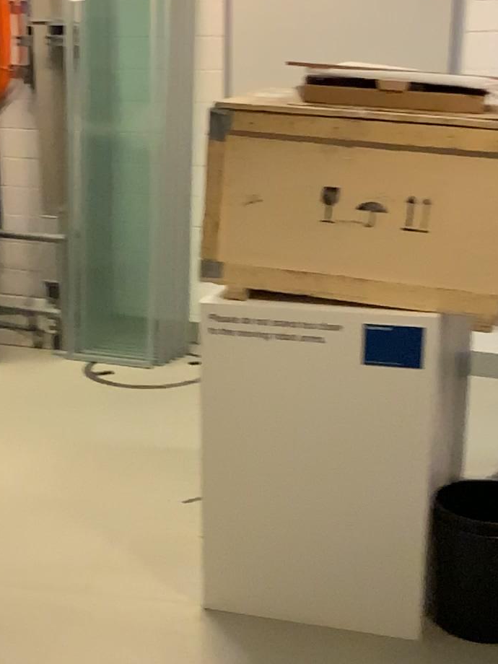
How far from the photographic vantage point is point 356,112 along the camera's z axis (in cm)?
282

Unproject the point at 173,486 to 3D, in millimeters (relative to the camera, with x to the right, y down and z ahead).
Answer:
(-264, 539, 3989)

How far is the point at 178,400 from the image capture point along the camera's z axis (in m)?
4.95

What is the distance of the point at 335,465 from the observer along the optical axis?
2939 mm

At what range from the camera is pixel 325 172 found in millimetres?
2827

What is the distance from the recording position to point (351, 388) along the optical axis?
9.43ft

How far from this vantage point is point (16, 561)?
3412 mm

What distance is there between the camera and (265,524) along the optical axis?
304cm

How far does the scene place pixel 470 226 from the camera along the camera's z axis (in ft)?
9.04

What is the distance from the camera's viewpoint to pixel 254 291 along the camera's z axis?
9.61ft
